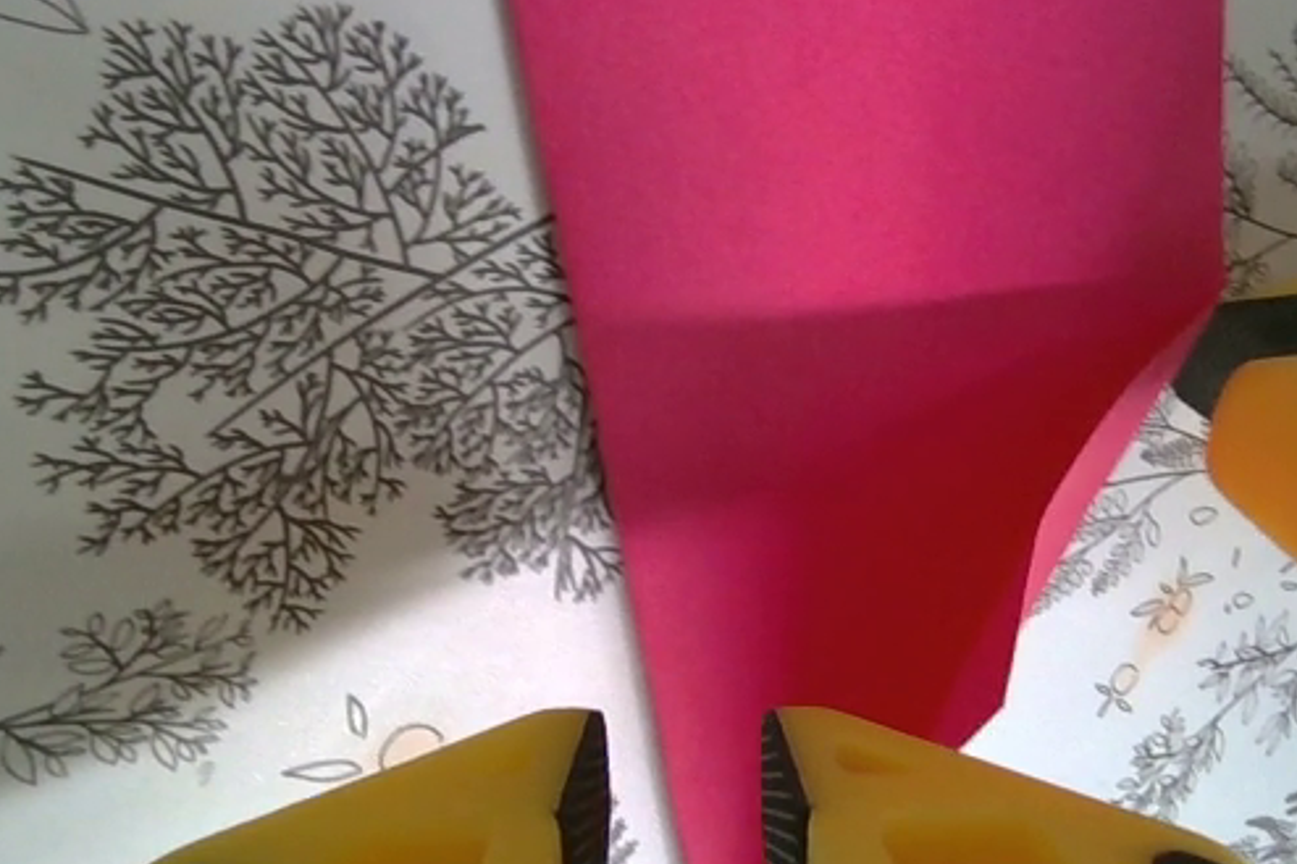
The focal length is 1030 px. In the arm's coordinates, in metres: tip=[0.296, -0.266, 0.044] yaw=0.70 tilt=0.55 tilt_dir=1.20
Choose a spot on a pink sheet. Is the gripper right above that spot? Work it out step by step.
Pink sheet: at (870, 11)
Spot straight below the gripper: (561, 632)
Gap right in the image ~ 0.039 m
Gap up in the image ~ 0.070 m
Image right, in the arm's axes = (cos(yaw), sin(yaw)) = (cos(0.70), sin(0.70)) = (0.765, 0.644)
Image up, in the arm's axes = (-sin(yaw), cos(yaw)) = (-0.644, 0.765)
Move = gap right * image right + gap up * image up = 0.039 * (0.765, 0.644) + 0.070 * (-0.644, 0.765) = (-0.015, 0.079) m
Target = tip + move = (0.296, -0.266) + (-0.015, 0.079) = (0.281, -0.187) m
Length of the move = sqrt((-0.015)**2 + 0.079**2) = 0.080 m
Lined up (within 0.02 m)? 0.080 >= 0.02, so no
